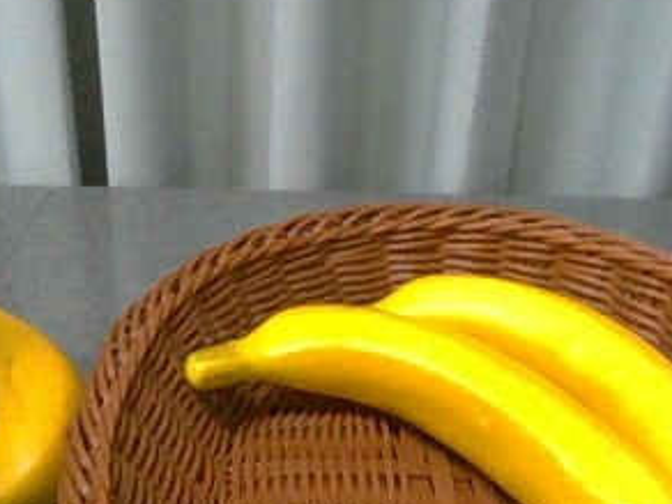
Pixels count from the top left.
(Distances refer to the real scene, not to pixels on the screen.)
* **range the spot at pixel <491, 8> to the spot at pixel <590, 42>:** 8 cm
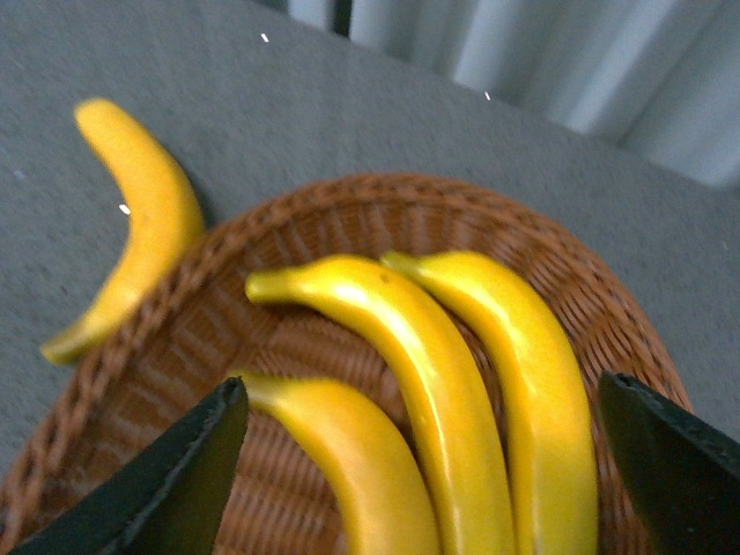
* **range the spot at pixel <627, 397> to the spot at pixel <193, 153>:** 33 cm
